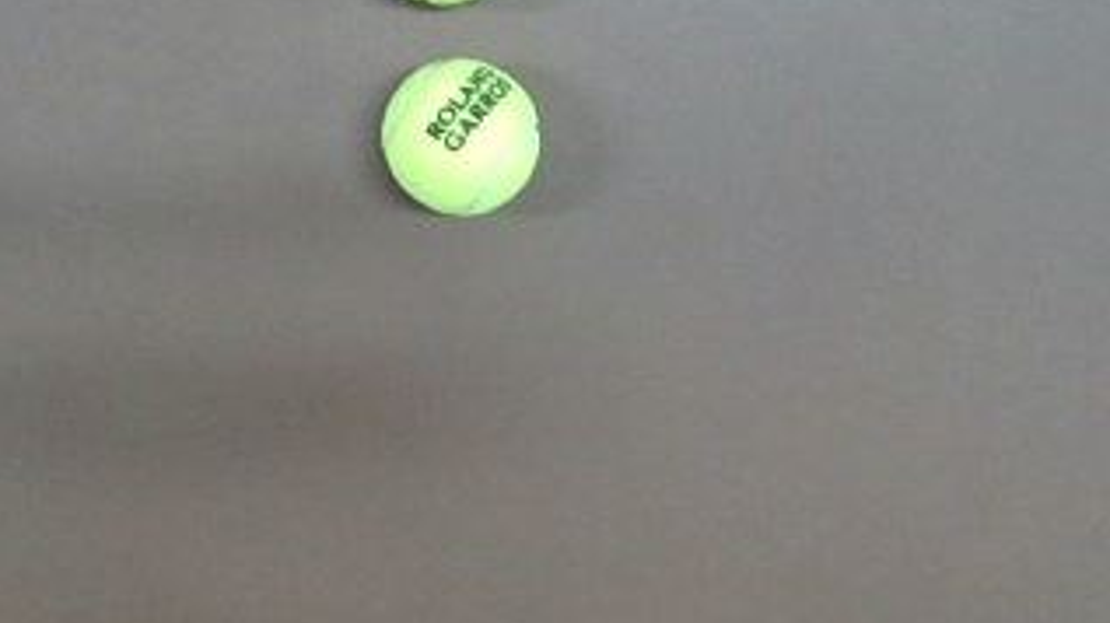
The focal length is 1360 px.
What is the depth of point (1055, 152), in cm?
62.6
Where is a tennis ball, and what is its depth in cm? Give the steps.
Location: (463, 141)
Edge pixels: (383, 138), (537, 138)
Span in the image = 537 - 383 = 154 px
Physical span ~ 6.6 cm
Depth = focal length * physical span / span in the image = 1360 * 6.6 / 154 = 58.3 cm
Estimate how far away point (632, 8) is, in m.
0.62
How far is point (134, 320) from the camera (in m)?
0.65
